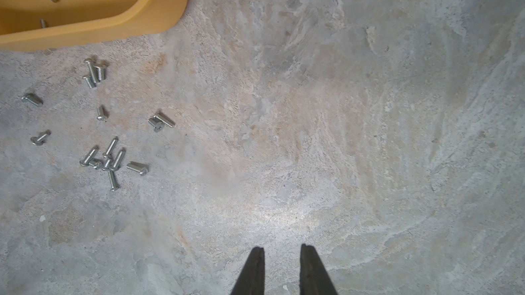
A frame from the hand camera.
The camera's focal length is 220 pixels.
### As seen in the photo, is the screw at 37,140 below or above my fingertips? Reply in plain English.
The screw at 37,140 appears above the fingertips in the photo.

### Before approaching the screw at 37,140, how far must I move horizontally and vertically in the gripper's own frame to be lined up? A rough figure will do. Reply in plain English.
It's 0.29m left and 0.04m down.

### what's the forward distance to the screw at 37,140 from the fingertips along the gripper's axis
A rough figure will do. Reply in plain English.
Roughly 0.17m ahead of the tips.

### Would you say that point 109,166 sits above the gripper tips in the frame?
Yes.

